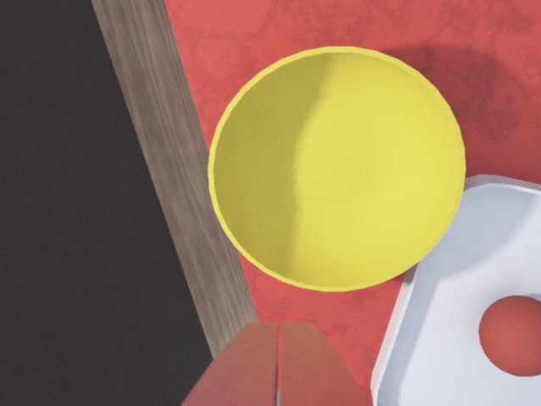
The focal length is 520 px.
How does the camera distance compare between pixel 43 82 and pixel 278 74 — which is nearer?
pixel 278 74

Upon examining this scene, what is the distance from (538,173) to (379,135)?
0.116 metres

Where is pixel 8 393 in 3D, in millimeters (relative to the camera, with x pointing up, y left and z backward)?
(-208, 284, -580)

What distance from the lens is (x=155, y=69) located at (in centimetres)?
106.1

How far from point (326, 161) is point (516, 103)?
0.430ft

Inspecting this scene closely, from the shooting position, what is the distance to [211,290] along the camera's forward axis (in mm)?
1241

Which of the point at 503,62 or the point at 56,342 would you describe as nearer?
the point at 503,62

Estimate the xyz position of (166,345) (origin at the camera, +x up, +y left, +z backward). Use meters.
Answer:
(-0.282, 0.204, -1.038)

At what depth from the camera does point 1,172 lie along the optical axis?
0.646 meters

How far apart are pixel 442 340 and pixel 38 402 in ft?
1.581

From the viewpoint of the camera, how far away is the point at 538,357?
0.335m

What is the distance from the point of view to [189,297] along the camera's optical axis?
123.2cm

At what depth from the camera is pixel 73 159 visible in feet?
2.713

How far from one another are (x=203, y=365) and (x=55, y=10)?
0.807m

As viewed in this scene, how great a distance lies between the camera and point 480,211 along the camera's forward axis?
0.360 meters

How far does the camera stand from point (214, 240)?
3.913ft

